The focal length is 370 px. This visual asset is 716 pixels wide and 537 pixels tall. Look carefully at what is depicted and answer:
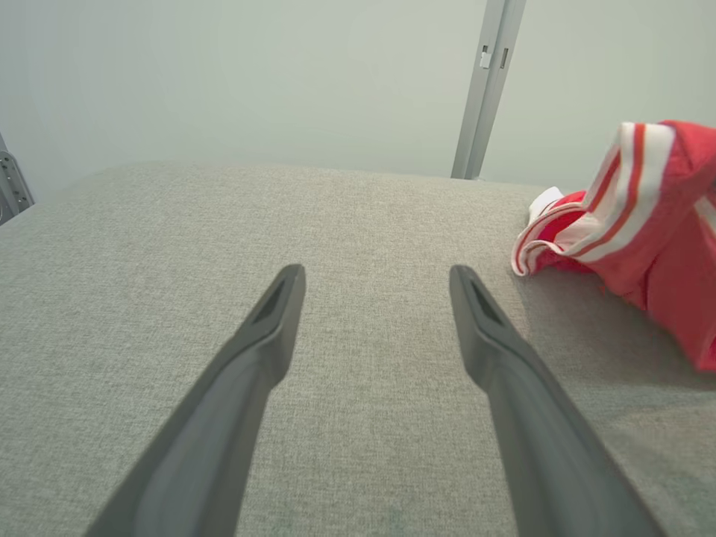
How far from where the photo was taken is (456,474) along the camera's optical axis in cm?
17.8

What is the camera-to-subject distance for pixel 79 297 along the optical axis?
9.86 inches

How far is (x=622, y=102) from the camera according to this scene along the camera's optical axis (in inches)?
27.73

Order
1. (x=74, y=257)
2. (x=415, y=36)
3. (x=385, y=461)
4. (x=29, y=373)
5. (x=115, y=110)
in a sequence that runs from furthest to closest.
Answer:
1. (x=115, y=110)
2. (x=415, y=36)
3. (x=74, y=257)
4. (x=29, y=373)
5. (x=385, y=461)

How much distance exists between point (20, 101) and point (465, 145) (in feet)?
2.986

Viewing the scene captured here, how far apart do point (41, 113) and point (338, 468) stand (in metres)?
0.934

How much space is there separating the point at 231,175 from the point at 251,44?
376mm

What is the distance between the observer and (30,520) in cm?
15.5

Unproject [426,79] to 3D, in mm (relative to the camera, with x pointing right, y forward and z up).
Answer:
(132, 681, 362)

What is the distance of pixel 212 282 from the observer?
26.7 centimetres

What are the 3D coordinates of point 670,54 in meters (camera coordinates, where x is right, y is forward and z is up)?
(0.598, 0.649, 0.410)

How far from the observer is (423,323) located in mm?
245

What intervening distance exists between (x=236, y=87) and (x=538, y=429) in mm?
782

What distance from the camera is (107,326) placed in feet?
0.763

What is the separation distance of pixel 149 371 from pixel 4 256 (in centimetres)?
20.0

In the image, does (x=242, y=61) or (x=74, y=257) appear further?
(x=242, y=61)

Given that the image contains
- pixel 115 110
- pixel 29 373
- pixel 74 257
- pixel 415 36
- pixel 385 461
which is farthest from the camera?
pixel 115 110

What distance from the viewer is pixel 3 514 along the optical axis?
15.5 cm

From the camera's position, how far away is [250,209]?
1.158 feet

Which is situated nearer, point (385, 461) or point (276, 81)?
point (385, 461)

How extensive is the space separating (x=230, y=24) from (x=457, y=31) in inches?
15.97

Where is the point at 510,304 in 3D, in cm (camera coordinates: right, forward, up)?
(11.0, 26.2, -2.6)

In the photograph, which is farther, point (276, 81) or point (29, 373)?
point (276, 81)
